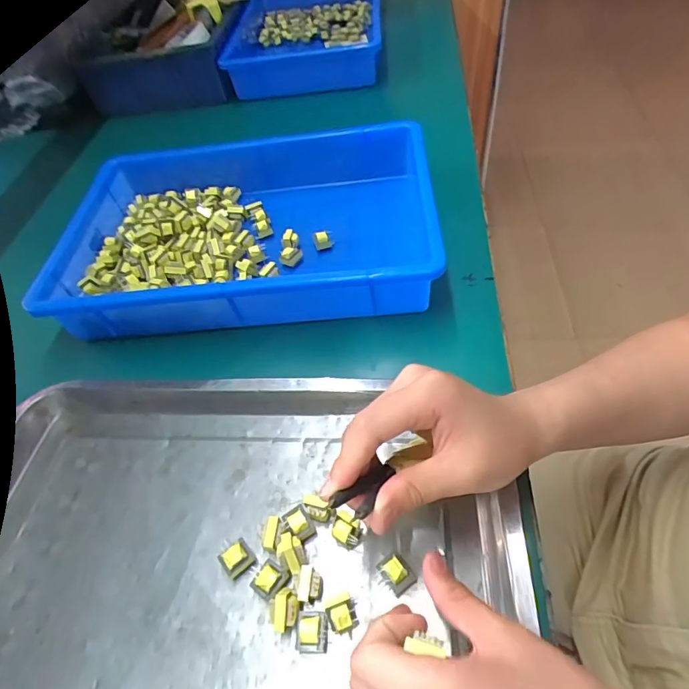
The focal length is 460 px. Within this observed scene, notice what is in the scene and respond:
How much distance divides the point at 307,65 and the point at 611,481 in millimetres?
645

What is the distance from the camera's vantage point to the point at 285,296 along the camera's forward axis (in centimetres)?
38.4

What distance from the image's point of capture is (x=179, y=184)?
559mm

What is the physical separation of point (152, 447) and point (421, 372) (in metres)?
0.234

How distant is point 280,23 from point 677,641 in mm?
1046

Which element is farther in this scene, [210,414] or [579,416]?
[210,414]

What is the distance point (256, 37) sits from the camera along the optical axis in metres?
0.849

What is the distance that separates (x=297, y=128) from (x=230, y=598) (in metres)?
0.727

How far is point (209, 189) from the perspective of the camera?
54.4cm

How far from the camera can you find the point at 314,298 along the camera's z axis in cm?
38.7

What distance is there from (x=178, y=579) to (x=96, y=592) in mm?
52

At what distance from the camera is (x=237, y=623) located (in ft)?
0.921

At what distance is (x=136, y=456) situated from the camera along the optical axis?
14.05 inches

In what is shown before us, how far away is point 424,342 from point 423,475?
0.196 metres

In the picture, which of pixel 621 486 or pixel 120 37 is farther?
pixel 120 37

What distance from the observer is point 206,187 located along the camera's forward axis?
0.545 metres

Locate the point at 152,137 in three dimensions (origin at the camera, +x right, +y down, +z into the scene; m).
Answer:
(-0.334, -0.361, 0.796)

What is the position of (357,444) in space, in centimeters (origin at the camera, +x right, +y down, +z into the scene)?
(0.6, 5.0, 22.8)

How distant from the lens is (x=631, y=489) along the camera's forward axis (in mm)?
413

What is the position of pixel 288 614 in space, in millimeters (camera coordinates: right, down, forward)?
(-33, 158, 267)

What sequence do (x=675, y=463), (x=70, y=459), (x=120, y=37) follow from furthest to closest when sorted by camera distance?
(x=120, y=37), (x=675, y=463), (x=70, y=459)

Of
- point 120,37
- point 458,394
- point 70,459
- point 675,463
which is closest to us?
point 458,394
